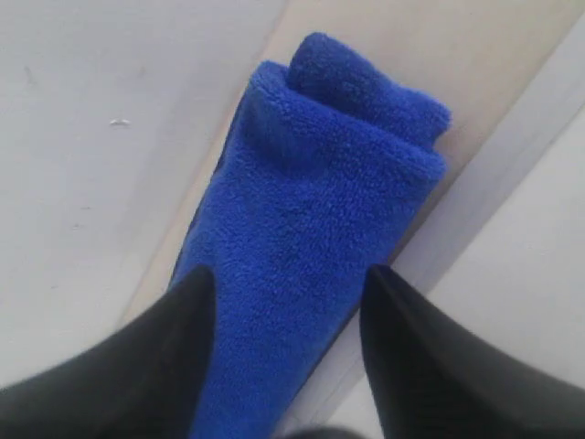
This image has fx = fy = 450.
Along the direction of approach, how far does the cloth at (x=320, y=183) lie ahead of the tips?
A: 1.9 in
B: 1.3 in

B

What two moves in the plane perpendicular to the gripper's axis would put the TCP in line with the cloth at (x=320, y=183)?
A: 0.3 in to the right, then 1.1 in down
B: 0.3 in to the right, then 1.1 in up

B

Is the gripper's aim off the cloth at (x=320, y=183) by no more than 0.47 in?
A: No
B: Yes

A

